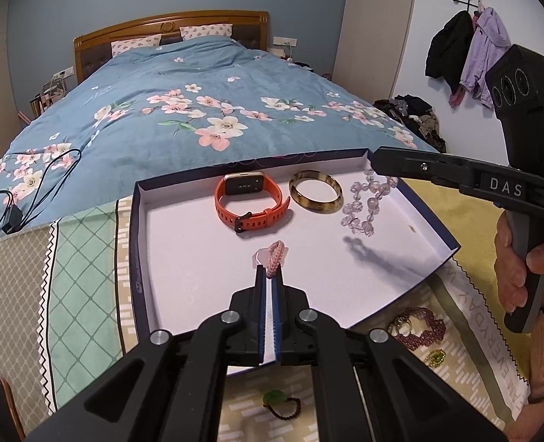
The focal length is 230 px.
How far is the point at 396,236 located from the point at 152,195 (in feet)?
0.867

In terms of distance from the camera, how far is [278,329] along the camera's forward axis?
0.076 meters

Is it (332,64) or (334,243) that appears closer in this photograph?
(334,243)

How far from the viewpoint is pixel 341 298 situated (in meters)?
0.175

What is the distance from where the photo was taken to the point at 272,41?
68.18 inches

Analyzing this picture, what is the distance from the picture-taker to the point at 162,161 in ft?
1.209

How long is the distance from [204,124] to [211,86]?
1.361 feet

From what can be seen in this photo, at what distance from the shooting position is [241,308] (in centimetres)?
8.9

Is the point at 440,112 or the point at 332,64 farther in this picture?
the point at 332,64

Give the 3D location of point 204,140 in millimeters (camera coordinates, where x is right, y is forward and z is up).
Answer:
(-130, 412, 156)

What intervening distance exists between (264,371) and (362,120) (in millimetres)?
797

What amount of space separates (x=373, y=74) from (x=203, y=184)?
222.5cm

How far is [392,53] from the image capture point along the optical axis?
1376 mm

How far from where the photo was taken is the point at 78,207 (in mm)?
278

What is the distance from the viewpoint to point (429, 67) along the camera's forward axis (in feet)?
3.469

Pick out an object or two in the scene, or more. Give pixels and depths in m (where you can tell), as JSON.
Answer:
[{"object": "orange smartwatch", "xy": [252, 205], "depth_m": 0.233}, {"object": "black cable", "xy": [16, 211]}, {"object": "dark cord", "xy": [281, 402]}, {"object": "maroon bead bracelet", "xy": [418, 333]}, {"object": "clear crystal bead bracelet", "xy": [366, 205]}, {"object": "white floor", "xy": [176, 240], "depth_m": 0.193}]

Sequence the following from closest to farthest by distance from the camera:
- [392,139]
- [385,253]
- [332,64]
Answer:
[385,253], [392,139], [332,64]

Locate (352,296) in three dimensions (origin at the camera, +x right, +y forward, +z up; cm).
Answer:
(6.7, 17.7, -6.3)
